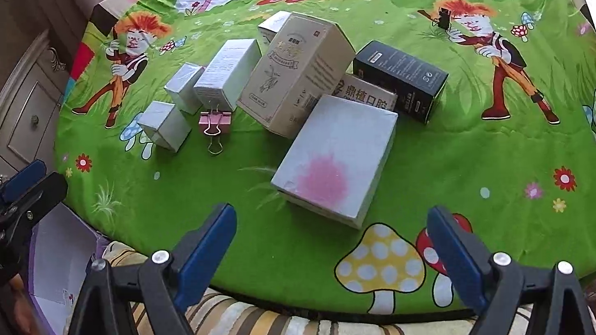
Input: Does a leftward nudge carry the black box at (416, 81) toward the centre or away from the centre of the image?
(A) away from the centre
(B) toward the centre
Output: B
Input: Suppose the image is cut down the middle and the two halves trade places. Would the black box at (416, 81) then sit in the left-hand half?
(A) no
(B) yes
Output: B
